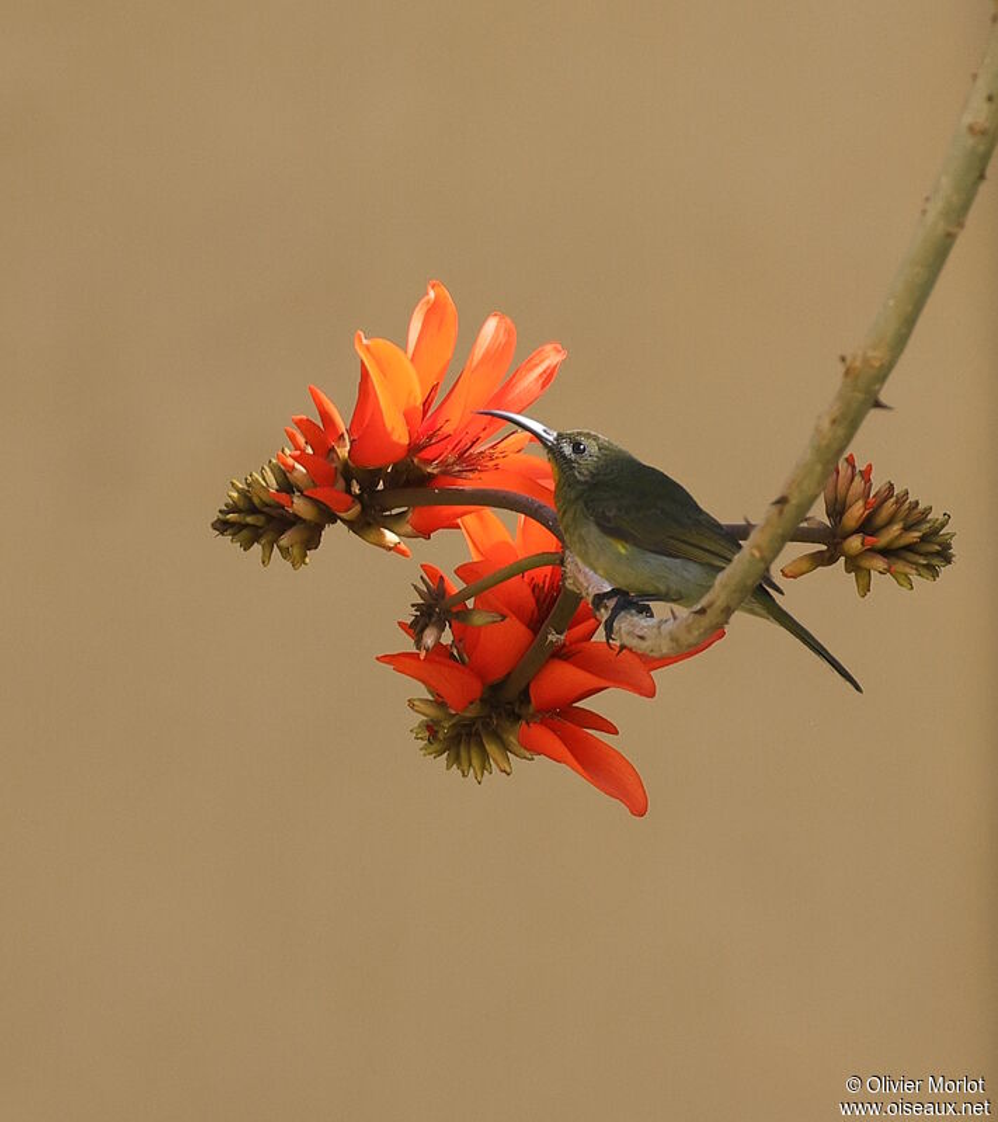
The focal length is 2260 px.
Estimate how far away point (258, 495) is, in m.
0.538
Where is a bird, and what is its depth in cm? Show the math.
Pixel: (646, 532)
Edges: (486, 409), (862, 690)
Size in pixels = sqrt((862 - 486)**2 + (690 - 409)**2) = 469 px
True size ~ 11.6 cm
Distance = focal length * true size / size in pixels = 2260 * 11.6 / 469 = 55.9 cm
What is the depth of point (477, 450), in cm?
57.5
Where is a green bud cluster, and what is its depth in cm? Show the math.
Pixel: (877, 532)
Edges: (828, 520), (952, 552)
Size in pixels = sqrt((952 - 828)**2 + (552 - 520)**2) = 128 px
True size ~ 3.0 cm
Distance = focal length * true size / size in pixels = 2260 * 3.0 / 128 = 53.0 cm
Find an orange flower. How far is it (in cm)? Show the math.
Pixel: (553, 687)
Edges: (461, 521), (632, 813)
Size in pixels = sqrt((632 - 461)**2 + (813 - 521)**2) = 338 px
True size ~ 8.2 cm
Distance = focal length * true size / size in pixels = 2260 * 8.2 / 338 = 54.8 cm
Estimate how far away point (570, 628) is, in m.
0.555
